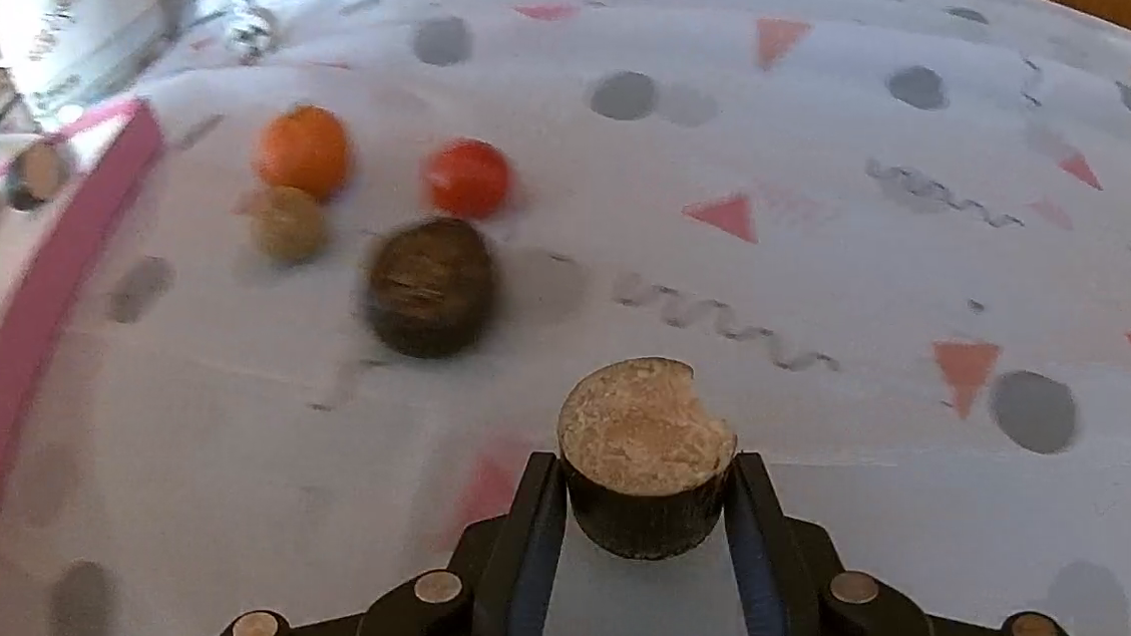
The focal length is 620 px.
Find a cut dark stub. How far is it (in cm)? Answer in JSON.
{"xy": [643, 448], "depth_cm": 10.6}
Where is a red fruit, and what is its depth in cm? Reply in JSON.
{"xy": [464, 178], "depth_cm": 19.1}
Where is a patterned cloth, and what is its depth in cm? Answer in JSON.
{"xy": [1033, 304], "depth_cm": 17.9}
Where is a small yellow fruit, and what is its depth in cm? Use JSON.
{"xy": [286, 218], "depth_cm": 17.6}
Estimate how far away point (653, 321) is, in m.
0.175
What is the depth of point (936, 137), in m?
0.240
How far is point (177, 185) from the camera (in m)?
0.216
